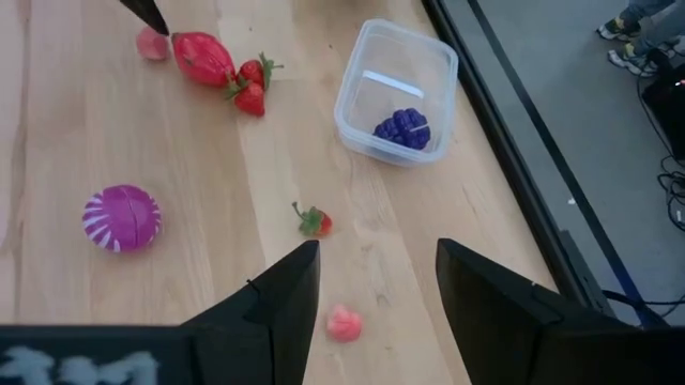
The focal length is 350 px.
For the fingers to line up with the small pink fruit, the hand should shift 0.012 metres left.
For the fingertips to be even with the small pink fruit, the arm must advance 0.142 metres.
